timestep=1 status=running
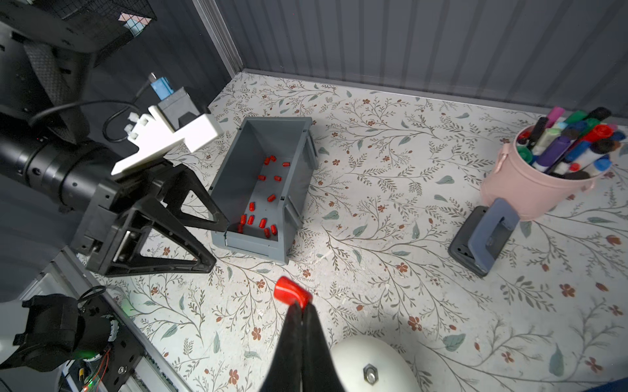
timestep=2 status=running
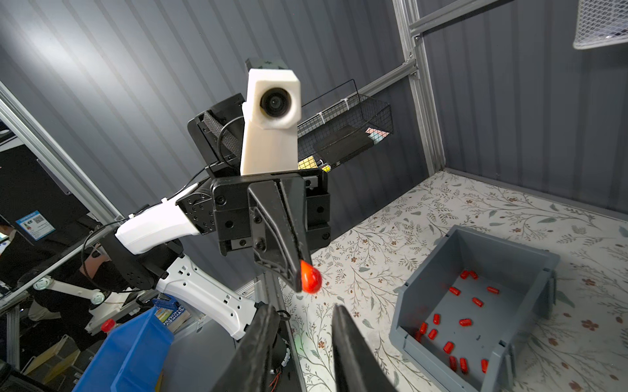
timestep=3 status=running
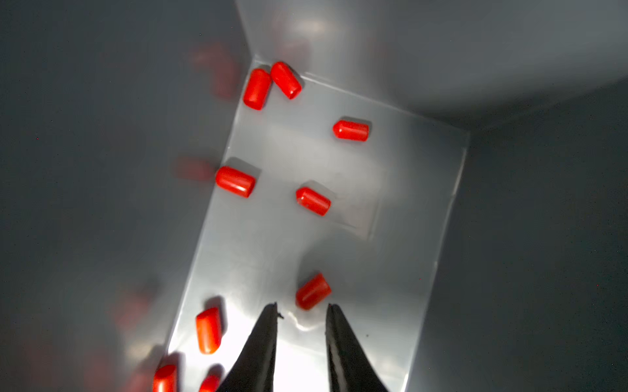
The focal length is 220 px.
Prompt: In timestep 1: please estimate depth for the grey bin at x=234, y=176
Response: 44.8 centimeters, roughly.

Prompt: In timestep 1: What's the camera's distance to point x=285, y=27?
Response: Roughly 62.4 centimeters.

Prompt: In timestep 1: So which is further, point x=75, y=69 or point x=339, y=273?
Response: Point x=339, y=273 is further.

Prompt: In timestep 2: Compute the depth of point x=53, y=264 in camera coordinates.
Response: 66.0 centimeters from the camera.

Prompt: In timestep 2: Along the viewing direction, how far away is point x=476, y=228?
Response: 56.8 centimeters or so.

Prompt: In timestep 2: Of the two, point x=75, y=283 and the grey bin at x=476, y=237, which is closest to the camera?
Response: That would be the grey bin at x=476, y=237.

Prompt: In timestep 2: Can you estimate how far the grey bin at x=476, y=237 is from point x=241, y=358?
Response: 51.0 centimeters or so.

